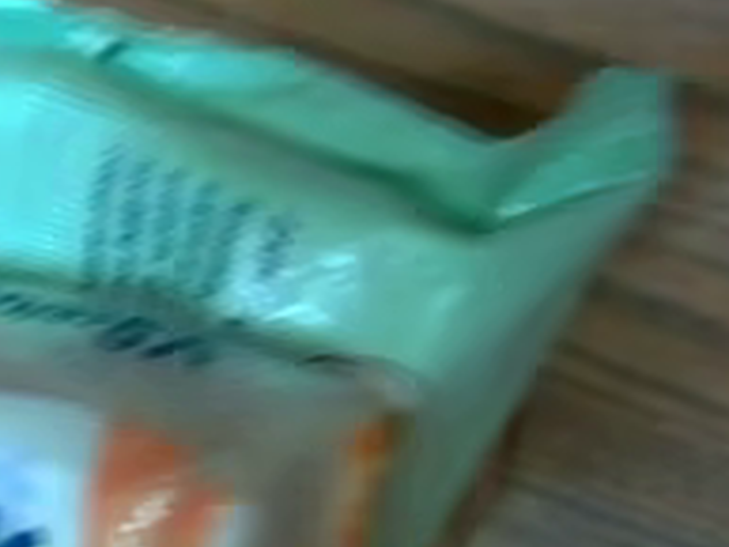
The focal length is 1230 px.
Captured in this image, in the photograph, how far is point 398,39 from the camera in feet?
0.667

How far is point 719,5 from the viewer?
0.629 ft

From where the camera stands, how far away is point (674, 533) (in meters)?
0.203

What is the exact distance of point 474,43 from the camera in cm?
20.1

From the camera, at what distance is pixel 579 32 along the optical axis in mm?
196

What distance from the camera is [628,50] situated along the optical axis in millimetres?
195

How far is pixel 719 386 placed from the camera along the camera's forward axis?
0.198 metres

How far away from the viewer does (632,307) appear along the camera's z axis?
200 mm

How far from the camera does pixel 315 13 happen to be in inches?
8.12
